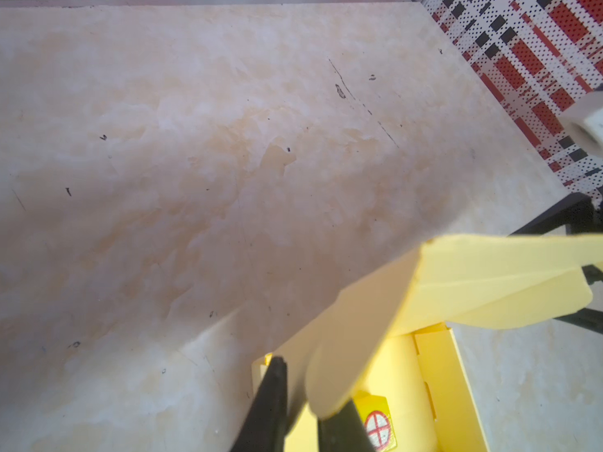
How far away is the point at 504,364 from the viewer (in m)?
0.296

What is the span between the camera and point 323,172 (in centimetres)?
29.1

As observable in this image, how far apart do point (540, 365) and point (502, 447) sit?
0.370 feet

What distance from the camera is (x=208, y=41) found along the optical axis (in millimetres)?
293

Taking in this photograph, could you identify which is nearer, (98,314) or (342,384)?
(342,384)

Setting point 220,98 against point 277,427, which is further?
point 220,98

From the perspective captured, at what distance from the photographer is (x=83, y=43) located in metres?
0.236

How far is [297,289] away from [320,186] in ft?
0.337

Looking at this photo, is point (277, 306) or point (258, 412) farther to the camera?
point (277, 306)

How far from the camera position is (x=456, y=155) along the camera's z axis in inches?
15.98

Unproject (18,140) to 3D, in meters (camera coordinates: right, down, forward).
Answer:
(-0.197, -0.056, 0.191)

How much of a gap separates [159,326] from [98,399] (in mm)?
44

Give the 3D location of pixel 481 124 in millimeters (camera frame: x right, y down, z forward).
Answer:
(312, -165, 473)

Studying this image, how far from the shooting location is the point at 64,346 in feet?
0.540

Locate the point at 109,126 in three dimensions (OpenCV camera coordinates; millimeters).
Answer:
(-154, -75, 219)

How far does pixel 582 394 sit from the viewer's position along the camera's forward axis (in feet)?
1.076

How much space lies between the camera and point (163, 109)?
0.243 meters

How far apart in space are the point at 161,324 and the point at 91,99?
0.178 metres

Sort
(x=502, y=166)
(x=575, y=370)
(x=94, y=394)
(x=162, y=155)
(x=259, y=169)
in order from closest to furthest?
1. (x=94, y=394)
2. (x=162, y=155)
3. (x=259, y=169)
4. (x=575, y=370)
5. (x=502, y=166)

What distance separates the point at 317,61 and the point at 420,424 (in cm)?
37.9

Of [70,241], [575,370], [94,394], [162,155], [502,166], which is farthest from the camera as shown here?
[502,166]

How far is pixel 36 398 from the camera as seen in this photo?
153mm

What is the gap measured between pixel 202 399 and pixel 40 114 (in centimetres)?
22.5
